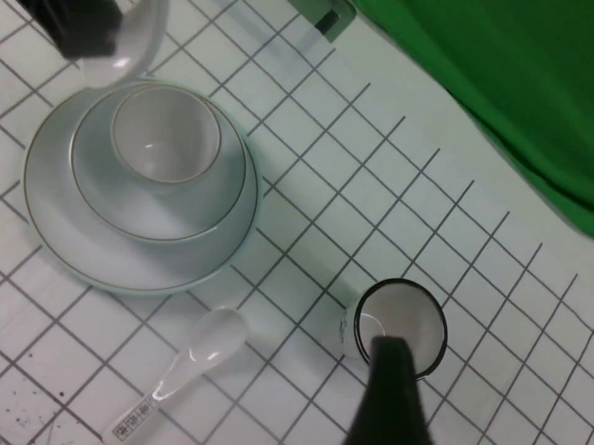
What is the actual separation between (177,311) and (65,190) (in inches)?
4.96

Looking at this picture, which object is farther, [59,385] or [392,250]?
[392,250]

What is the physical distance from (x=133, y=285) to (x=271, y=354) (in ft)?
0.40

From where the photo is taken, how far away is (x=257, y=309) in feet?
1.53

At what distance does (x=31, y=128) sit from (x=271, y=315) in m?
0.24

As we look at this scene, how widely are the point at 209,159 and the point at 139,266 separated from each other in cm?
10.5

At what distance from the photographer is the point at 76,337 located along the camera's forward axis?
42.4 centimetres

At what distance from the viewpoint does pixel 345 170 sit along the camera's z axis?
524 mm

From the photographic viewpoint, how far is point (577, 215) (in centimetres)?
58.5

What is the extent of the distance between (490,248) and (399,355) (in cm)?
47.9

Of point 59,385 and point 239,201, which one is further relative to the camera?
point 239,201

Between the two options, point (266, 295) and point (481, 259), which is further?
point (481, 259)

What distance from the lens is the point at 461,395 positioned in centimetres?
49.7

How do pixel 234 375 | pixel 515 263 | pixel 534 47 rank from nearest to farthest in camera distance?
pixel 234 375
pixel 534 47
pixel 515 263

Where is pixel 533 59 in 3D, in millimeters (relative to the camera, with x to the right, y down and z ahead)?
(217, -150, 511)

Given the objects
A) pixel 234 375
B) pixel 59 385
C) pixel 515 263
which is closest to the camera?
pixel 59 385

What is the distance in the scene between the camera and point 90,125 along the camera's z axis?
1.374 ft

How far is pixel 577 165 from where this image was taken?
1.836 ft

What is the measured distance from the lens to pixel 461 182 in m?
0.56

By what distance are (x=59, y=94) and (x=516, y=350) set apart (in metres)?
0.46

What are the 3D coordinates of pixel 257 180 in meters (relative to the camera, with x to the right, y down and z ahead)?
(-0.033, -0.036, 0.475)

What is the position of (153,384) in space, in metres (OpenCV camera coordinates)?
(-0.108, 0.123, 0.428)

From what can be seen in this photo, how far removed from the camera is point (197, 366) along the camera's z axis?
1.430ft
